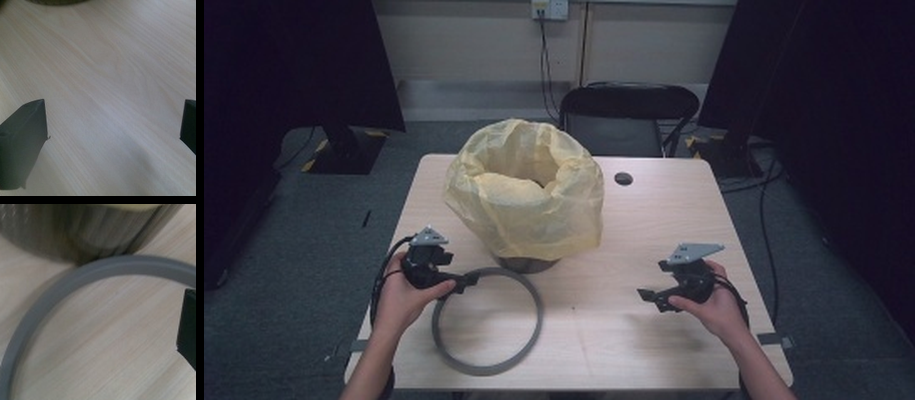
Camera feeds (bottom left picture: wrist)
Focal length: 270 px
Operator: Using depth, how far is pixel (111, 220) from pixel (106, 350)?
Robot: 8 centimeters.
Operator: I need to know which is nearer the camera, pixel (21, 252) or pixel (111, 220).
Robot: Pixel (111, 220).
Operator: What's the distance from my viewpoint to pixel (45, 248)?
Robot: 19 centimeters.
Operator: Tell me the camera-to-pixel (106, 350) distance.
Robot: 19 centimeters.
